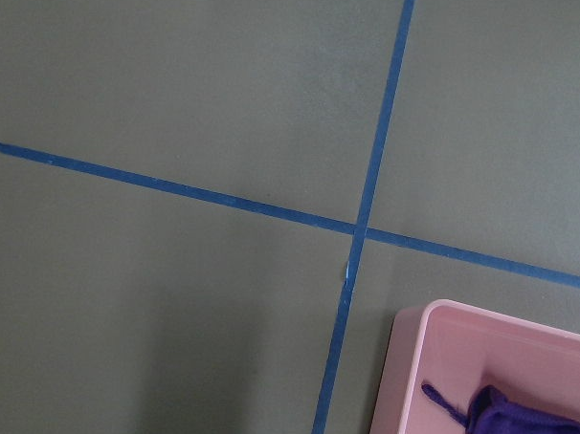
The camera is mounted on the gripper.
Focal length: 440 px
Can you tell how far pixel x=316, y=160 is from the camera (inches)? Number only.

16.2

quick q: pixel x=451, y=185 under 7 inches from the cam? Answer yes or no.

No.

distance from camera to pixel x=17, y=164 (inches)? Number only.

15.9

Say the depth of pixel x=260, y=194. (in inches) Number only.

16.0

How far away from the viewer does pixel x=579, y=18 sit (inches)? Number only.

17.3

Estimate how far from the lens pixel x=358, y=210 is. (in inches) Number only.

16.0

